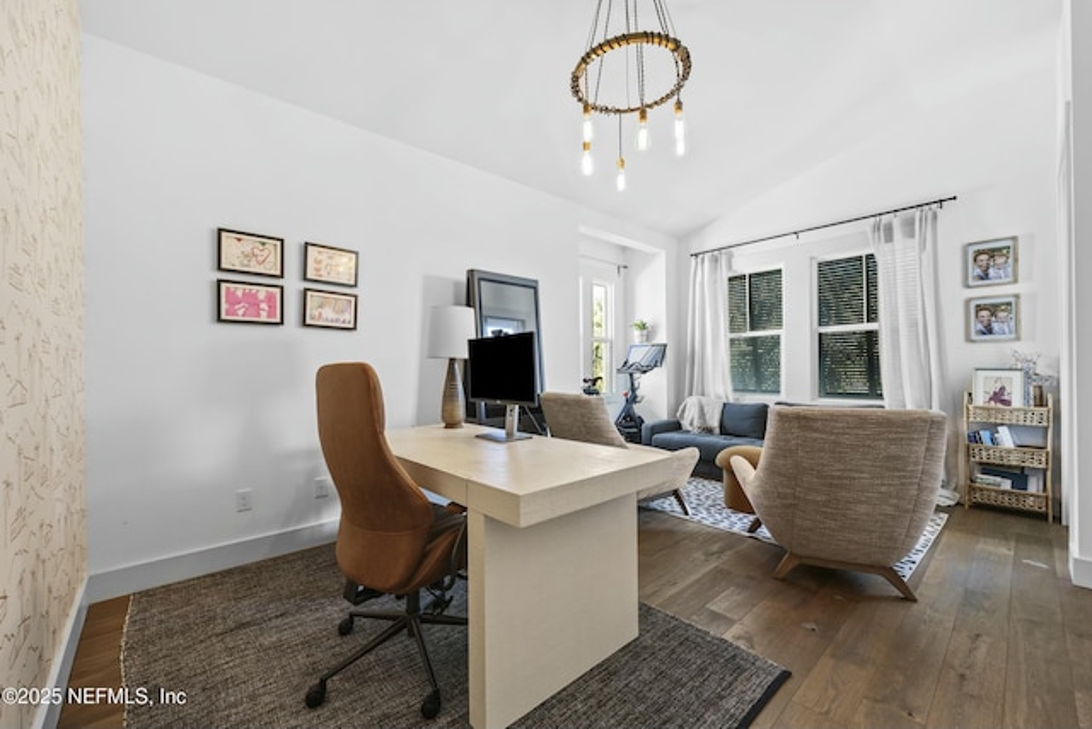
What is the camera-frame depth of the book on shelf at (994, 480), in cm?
356.6
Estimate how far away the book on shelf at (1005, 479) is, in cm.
351.0
